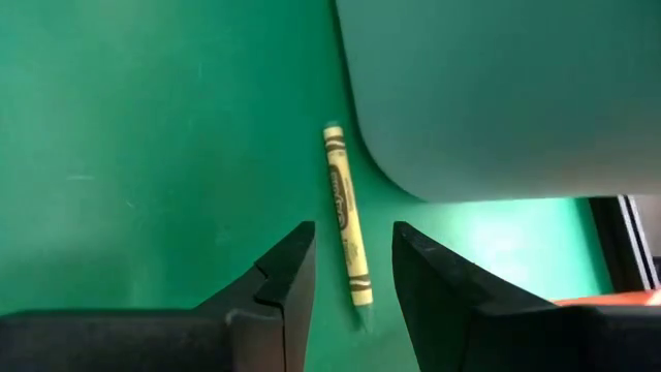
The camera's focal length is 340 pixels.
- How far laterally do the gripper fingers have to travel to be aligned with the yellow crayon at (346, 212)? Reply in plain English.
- Probably 4 mm left.
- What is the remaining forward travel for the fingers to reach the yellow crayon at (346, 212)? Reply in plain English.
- 35 mm from the fingertips.
